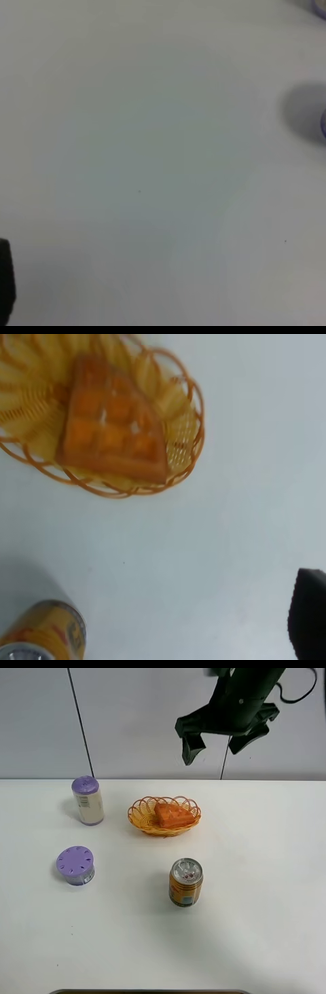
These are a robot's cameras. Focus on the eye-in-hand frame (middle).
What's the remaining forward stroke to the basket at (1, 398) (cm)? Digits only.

25.2

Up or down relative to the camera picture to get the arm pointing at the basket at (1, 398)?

up

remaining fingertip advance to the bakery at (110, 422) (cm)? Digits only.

21.9

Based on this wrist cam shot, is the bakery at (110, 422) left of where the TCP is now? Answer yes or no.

Yes

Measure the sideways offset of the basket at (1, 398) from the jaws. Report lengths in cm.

left 10.2

